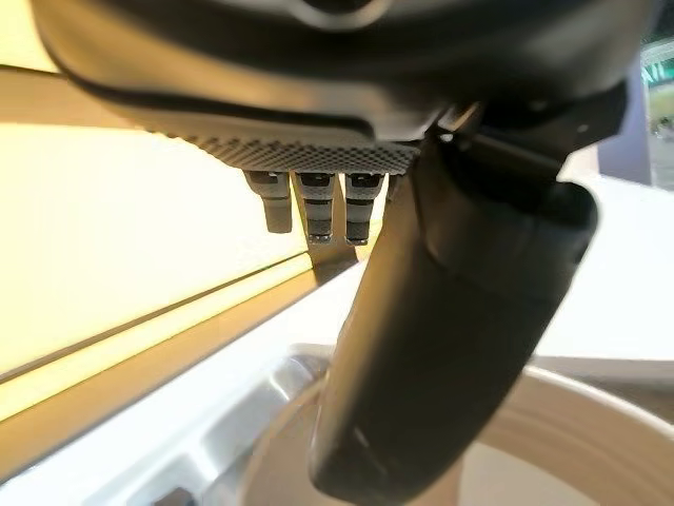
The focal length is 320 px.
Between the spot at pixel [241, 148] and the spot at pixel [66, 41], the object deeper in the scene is the spot at pixel [241, 148].
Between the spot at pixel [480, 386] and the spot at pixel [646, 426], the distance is 0.088 m.
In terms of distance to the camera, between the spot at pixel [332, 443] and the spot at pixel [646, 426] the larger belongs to the spot at pixel [646, 426].
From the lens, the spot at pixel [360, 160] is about 0.080 m away.
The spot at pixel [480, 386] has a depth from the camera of 0.063 m.
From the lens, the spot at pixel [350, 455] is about 0.077 m away.
